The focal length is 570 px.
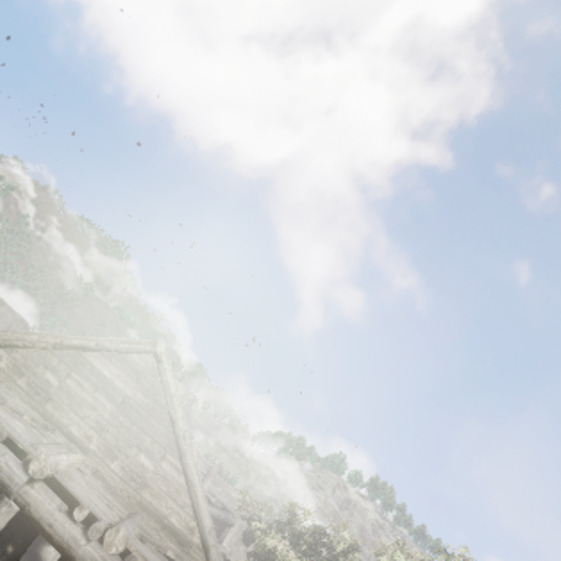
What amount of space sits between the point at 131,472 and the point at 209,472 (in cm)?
2135

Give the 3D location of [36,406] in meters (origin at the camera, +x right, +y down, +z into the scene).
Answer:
(-5.79, 2.87, 13.49)

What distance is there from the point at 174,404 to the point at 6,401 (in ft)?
12.4

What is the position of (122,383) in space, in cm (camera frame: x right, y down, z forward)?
(-392, 239, 1407)

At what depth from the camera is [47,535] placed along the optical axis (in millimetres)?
10431

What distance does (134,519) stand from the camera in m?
12.0

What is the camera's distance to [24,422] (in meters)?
12.4

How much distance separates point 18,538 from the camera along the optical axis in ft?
38.5

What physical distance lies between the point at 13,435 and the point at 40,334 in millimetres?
3594

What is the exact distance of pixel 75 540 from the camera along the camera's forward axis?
10.4 meters

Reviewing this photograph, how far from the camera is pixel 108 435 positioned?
13542mm

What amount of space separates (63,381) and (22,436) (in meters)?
2.67

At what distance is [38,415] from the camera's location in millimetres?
13198

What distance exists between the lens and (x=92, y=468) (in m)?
12.9

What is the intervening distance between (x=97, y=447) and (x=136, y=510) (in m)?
1.60

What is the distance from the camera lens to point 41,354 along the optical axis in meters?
14.0

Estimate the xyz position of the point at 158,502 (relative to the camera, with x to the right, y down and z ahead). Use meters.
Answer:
(-2.78, 4.75, 13.19)
